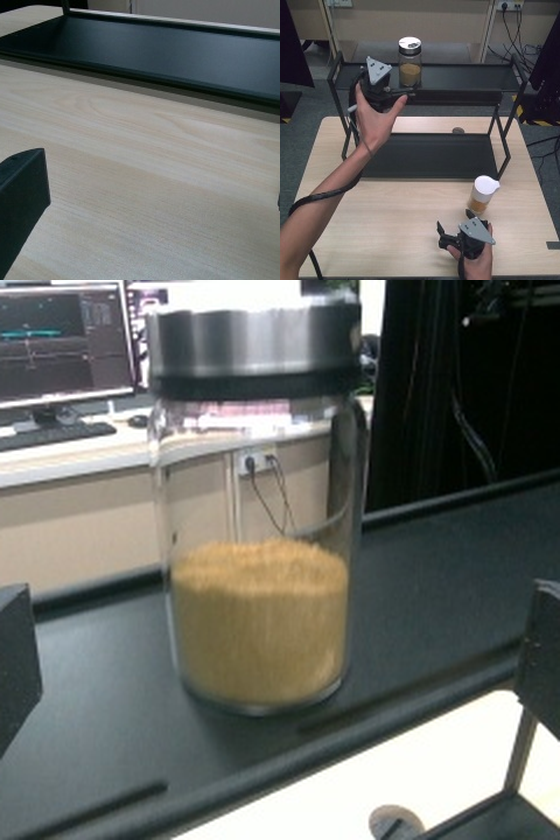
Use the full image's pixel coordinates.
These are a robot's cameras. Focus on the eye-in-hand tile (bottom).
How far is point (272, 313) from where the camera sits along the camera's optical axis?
0.144 metres

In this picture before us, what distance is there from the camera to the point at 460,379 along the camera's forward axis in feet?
4.298

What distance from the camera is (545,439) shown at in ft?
4.015

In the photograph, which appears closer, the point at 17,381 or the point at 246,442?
the point at 246,442

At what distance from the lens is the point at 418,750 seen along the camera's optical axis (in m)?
0.544

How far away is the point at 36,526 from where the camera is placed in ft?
4.361

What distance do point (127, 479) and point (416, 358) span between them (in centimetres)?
83.1

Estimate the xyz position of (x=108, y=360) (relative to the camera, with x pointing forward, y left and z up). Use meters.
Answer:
(1.681, 0.590, 0.686)

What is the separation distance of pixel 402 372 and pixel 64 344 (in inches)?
42.39

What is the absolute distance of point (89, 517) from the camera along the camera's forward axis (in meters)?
1.399

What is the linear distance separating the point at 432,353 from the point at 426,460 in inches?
10.57

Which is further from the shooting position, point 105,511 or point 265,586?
point 105,511

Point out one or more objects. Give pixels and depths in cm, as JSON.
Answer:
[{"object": "jar", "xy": [259, 526], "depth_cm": 16.5}]

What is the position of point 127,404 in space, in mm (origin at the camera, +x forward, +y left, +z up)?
(1822, 567, 574)

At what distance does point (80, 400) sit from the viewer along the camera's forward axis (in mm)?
1677

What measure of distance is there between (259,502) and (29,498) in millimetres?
1319

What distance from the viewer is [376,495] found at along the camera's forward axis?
4.913 ft
